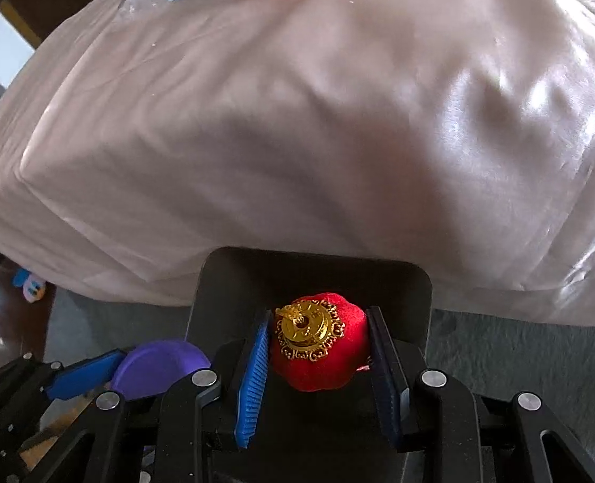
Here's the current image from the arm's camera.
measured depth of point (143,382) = 161 millimeters
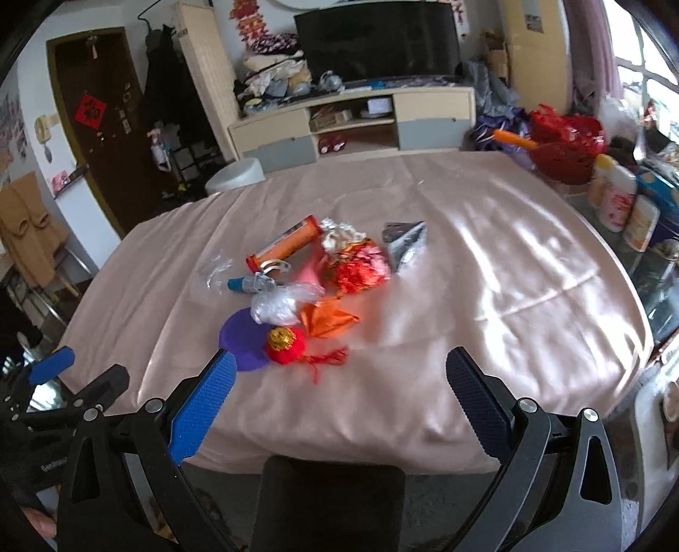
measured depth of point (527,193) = 330 millimeters
